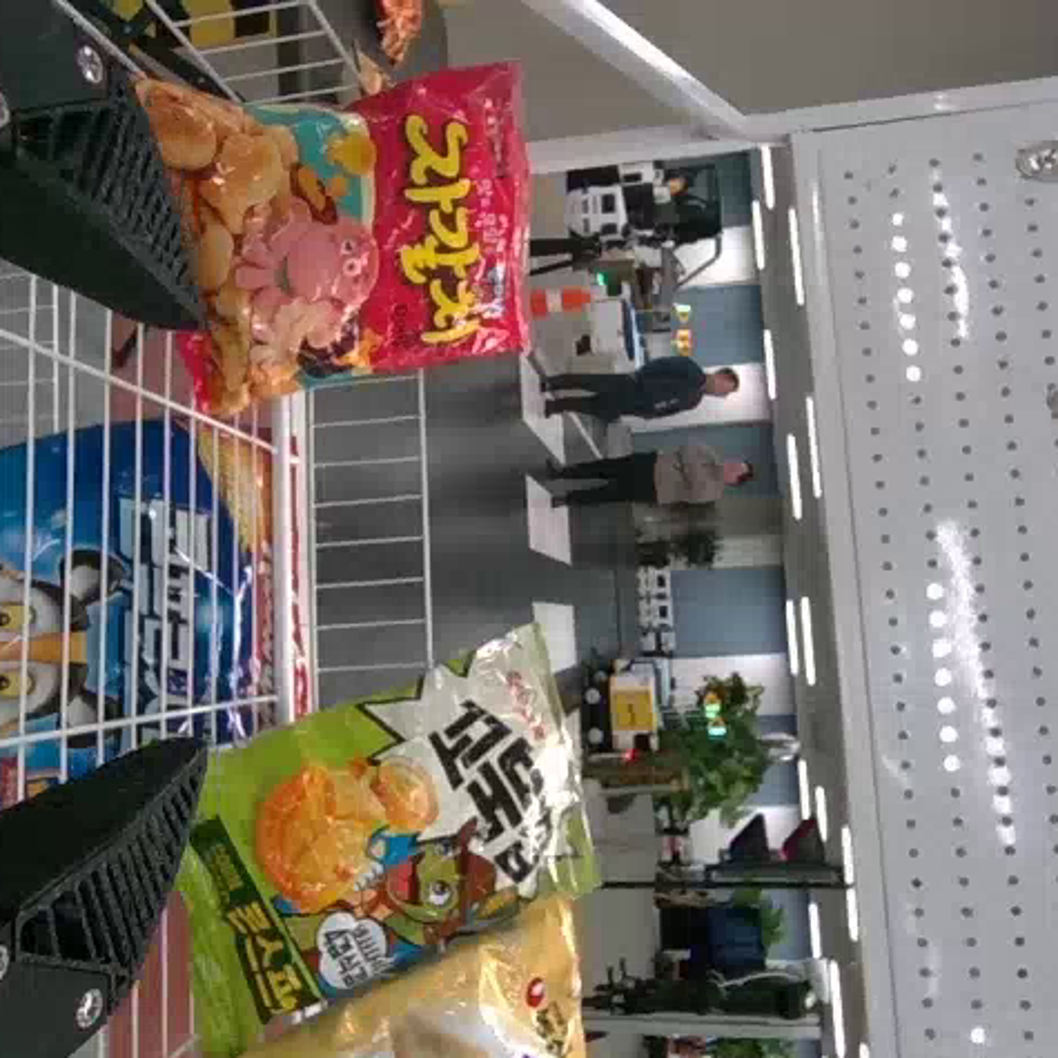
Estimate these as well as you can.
What's the range from the camera to the bag located at (386, 825)? About 46.2 centimetres from the camera.
Does the bag located at (386, 825) measure less than 9.9 centimetres from side to side? True or false? false
Estimate the physical length of the bag located at (386, 825) from the picture. It's about 23.0 centimetres long.
